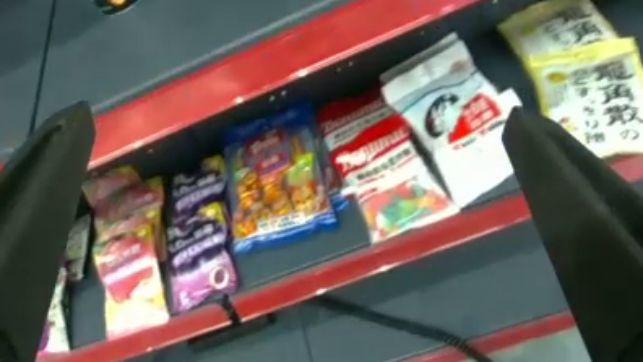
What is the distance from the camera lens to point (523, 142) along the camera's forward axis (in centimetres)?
12.2

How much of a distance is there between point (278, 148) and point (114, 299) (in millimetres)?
359

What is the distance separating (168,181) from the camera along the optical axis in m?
0.952

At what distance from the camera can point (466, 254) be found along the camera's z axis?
3.715 ft

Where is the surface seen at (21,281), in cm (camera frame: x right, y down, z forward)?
(-4.9, 1.7, 8.4)

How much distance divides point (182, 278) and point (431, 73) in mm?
490

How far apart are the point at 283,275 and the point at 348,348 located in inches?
15.51

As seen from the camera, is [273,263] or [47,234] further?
[273,263]

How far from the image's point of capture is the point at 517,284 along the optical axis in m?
1.082

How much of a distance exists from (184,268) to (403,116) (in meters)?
0.409

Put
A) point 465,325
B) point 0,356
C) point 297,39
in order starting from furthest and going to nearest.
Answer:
point 465,325 > point 297,39 > point 0,356

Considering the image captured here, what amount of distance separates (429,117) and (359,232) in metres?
0.194

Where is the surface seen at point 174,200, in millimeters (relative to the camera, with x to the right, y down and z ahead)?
(-254, 34, 910)

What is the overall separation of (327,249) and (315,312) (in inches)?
16.40

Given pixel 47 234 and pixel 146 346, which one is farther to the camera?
pixel 146 346

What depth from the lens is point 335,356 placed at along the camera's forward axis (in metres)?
1.107

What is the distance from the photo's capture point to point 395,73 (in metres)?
0.869

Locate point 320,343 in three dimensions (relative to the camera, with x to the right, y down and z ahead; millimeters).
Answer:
(-4, 331, 1127)

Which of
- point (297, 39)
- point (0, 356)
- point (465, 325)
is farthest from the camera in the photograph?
point (465, 325)

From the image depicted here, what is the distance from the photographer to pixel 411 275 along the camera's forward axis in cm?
114.2

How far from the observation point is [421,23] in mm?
427

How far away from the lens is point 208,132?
91.2 cm

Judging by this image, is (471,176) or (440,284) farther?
(440,284)
